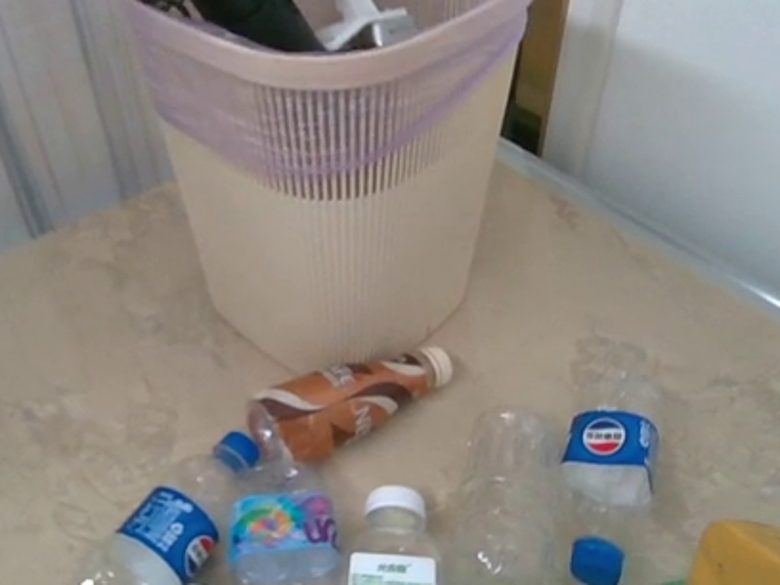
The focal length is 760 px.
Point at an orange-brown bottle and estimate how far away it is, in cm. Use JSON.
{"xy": [339, 400], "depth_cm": 54.4}
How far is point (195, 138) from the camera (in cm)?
51.0
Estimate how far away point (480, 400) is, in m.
0.603
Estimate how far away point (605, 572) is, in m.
0.461
